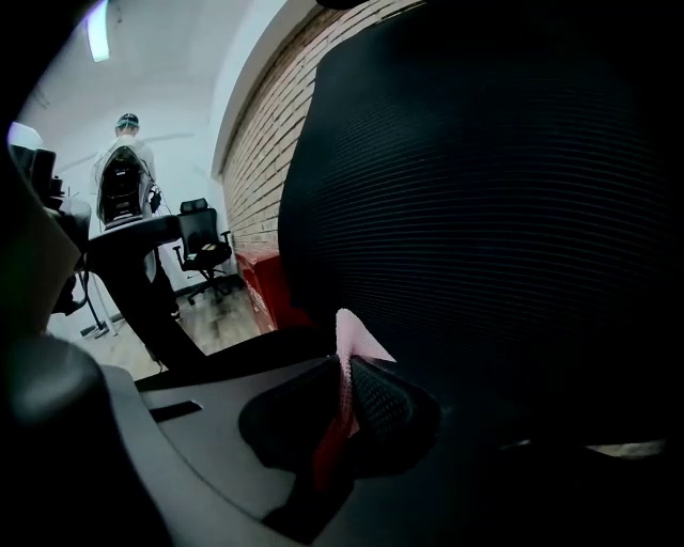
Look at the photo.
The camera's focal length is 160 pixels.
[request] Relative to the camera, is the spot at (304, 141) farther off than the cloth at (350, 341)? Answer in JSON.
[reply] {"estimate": true}
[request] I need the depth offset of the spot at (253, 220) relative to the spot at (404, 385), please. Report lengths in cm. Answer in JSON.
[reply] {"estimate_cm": 85.9}
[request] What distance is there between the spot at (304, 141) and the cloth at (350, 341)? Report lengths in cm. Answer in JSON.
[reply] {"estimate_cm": 21.4}
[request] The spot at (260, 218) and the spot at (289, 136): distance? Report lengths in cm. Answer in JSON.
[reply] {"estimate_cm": 49.6}
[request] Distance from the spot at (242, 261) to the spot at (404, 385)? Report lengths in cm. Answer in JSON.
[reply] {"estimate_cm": 55.2}
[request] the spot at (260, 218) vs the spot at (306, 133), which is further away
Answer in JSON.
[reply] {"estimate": "spot at (260, 218)"}
